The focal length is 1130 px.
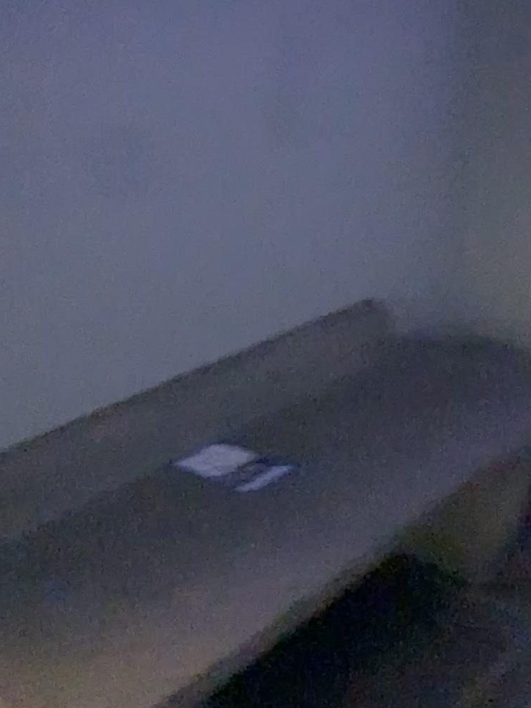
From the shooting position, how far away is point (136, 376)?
232 cm

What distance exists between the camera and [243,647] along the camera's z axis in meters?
1.77

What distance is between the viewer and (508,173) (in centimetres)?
306

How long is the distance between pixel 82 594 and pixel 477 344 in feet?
5.47

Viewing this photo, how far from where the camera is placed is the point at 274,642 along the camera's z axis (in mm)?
2466

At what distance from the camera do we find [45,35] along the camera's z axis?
6.27 ft

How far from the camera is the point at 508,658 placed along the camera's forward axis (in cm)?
246

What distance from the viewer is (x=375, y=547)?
210 cm

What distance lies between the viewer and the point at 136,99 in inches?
83.7

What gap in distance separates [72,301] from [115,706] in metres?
0.79

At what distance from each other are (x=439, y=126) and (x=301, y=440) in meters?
1.10

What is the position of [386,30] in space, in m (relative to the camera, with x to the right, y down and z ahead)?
(0.30, -0.81, 2.77)

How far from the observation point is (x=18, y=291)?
2.00 meters

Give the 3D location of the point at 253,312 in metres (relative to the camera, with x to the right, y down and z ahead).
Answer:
(-0.03, -0.10, 2.61)

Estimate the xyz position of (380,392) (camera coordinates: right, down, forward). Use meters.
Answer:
(0.28, 0.09, 2.69)
